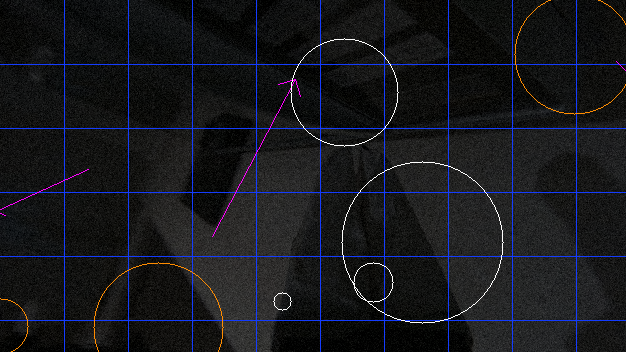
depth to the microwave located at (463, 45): 11.5 centimetres
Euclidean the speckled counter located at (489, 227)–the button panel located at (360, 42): 11.0 centimetres
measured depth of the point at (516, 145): 17.3 centimetres
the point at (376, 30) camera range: 12.2 centimetres
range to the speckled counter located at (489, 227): 17.2 centimetres
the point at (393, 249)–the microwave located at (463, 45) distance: 7.4 centimetres
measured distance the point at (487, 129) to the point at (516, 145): 2.1 centimetres
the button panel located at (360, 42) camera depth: 13.2 centimetres
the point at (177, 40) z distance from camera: 15.5 centimetres
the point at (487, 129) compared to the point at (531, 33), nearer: the point at (531, 33)
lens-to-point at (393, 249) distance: 8.5 centimetres
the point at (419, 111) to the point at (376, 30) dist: 6.7 centimetres
